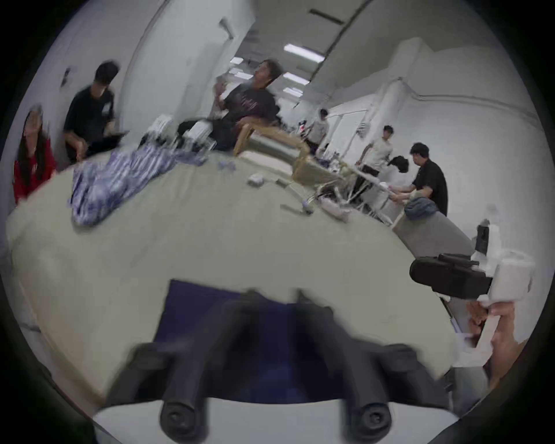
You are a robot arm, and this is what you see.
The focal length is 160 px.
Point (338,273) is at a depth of 0.452 m.
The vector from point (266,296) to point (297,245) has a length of 0.210 m.
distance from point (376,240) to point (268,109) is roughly 1.340 m
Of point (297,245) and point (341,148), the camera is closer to point (297,245).
